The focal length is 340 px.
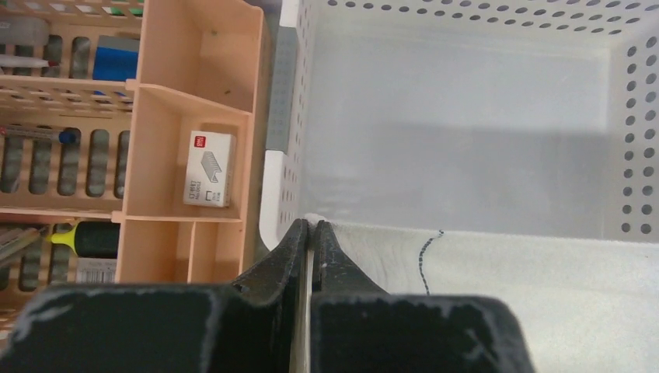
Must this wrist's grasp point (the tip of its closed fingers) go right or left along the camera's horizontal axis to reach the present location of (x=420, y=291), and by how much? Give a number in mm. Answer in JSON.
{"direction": "right", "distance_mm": 53}

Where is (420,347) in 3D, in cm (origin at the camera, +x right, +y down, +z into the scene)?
(0.8, 1.5, 3.1)

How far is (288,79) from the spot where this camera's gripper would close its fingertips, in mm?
112

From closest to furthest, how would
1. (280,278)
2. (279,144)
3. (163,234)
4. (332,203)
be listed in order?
(280,278) → (279,144) → (163,234) → (332,203)

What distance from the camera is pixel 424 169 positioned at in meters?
0.287

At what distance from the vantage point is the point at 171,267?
0.263 metres

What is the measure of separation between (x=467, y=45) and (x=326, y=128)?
0.471 feet

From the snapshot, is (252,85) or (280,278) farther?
(252,85)

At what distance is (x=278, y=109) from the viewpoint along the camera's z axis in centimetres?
21.4

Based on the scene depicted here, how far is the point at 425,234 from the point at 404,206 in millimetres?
124

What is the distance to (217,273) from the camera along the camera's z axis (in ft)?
0.891

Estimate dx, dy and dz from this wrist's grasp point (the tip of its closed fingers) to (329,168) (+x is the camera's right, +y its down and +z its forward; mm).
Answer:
(7, -35, 137)

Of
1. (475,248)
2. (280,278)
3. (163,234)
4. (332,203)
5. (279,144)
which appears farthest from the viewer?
(332,203)

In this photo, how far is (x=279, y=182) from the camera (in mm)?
210

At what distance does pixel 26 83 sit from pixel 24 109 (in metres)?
0.078

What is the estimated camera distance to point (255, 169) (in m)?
0.256

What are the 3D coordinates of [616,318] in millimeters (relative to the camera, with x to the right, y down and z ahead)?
(157, 71, 180)

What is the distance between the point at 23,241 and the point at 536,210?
416 millimetres

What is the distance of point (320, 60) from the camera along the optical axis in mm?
291

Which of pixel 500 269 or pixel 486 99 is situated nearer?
pixel 500 269

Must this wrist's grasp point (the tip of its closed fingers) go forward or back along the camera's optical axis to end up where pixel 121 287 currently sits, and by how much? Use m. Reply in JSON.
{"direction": "back", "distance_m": 0.115}

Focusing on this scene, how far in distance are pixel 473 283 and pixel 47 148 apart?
0.347 metres

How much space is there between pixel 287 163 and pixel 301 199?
6.5cm

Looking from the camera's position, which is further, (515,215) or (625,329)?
(515,215)

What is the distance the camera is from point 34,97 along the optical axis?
0.240 metres

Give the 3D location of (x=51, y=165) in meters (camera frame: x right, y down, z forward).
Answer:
(-0.237, -0.020, 0.283)

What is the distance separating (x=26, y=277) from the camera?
0.273 metres
